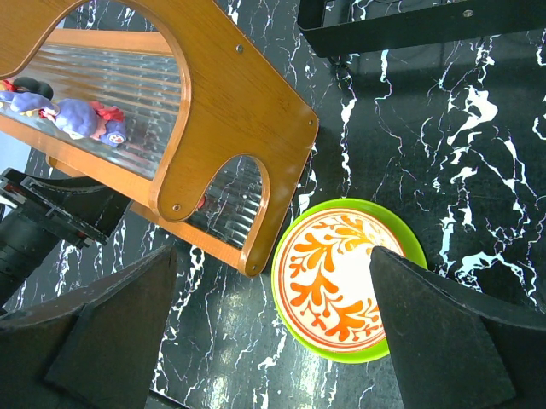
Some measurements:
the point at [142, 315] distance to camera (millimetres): 109
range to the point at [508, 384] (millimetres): 63
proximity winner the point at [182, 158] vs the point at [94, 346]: point at [94, 346]
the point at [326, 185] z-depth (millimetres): 360
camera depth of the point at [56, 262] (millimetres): 586
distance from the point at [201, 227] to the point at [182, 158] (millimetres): 198
